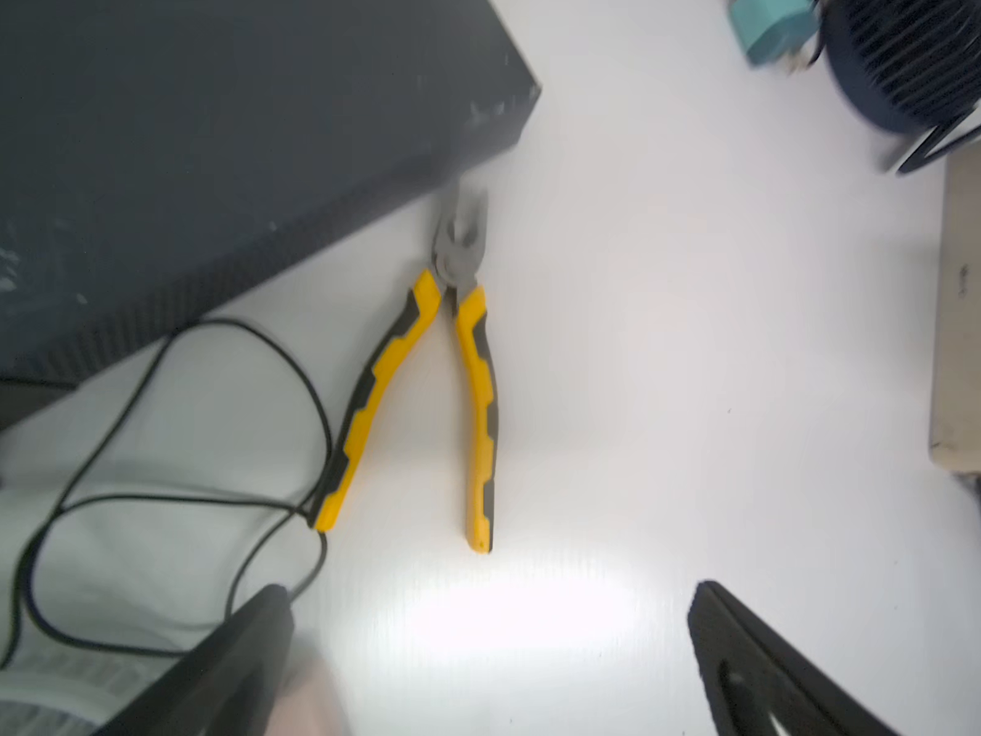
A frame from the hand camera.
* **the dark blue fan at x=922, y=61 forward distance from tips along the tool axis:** 28.0 centimeters
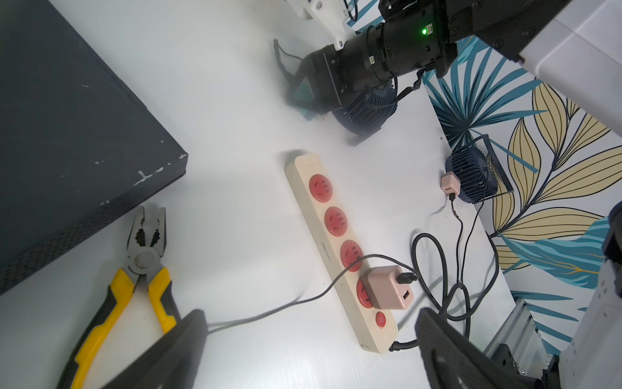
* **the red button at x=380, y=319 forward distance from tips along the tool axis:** 11.2 centimeters
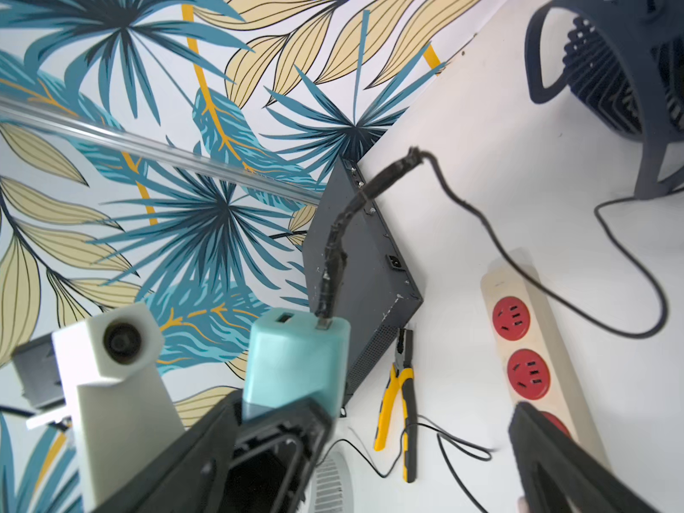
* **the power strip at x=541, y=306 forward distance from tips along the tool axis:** 14.8 centimeters
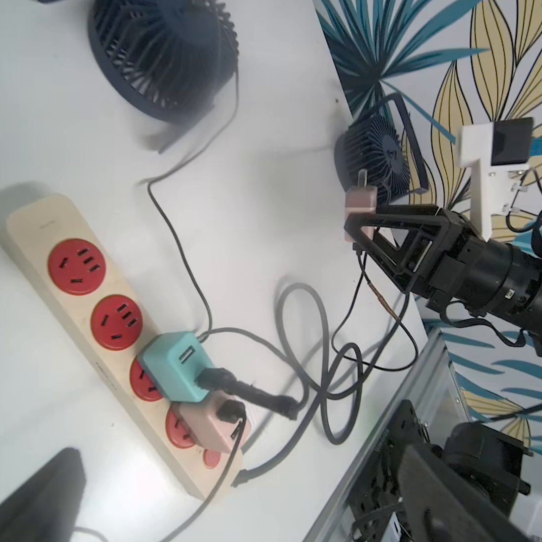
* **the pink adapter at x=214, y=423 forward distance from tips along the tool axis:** 9.1 centimeters
